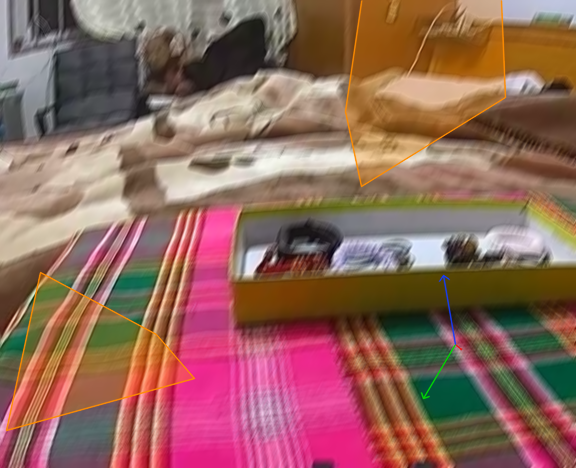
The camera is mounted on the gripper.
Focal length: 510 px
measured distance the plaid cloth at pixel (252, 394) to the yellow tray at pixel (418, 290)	13.6cm
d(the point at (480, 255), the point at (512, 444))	19.6cm
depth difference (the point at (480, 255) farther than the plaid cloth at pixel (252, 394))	12.0cm
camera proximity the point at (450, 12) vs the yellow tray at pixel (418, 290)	The yellow tray at pixel (418, 290)
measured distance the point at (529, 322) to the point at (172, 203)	59.4cm
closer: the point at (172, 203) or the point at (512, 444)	The point at (512, 444)
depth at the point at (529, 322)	31.4cm
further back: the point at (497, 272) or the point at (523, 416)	The point at (497, 272)
